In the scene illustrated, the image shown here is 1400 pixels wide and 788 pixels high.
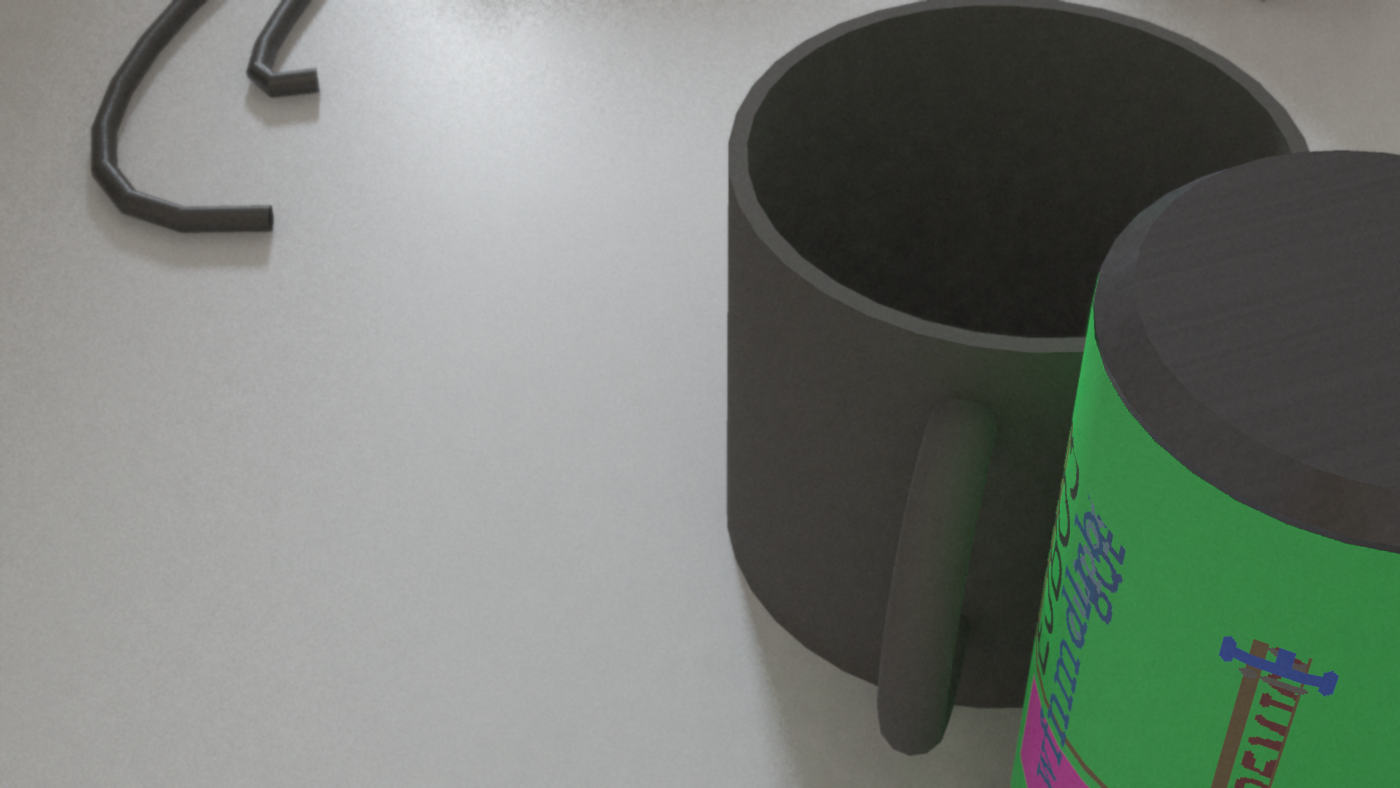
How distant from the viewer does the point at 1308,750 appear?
0.749 feet

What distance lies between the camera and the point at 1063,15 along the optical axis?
0.343 meters

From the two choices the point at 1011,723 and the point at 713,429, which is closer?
the point at 1011,723

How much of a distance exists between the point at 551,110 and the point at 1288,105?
168mm

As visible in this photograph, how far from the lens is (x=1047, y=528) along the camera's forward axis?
0.306 metres

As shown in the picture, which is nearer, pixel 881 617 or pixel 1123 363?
pixel 1123 363

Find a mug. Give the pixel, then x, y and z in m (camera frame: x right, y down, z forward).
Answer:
(957, 227), at (0.048, -0.031, 0.377)

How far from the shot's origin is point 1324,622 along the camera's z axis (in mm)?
214

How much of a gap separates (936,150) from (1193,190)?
12.7 cm

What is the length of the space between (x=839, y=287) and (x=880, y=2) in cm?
21.7

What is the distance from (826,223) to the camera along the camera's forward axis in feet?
1.195

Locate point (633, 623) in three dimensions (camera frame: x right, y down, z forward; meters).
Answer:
(-0.012, 0.040, 0.350)

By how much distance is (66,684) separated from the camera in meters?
0.341

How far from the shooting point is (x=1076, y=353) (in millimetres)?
281

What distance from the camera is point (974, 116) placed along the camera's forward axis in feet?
1.180

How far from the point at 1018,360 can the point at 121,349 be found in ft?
0.656

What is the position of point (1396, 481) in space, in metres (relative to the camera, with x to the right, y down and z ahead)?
(0.071, 0.009, 0.205)
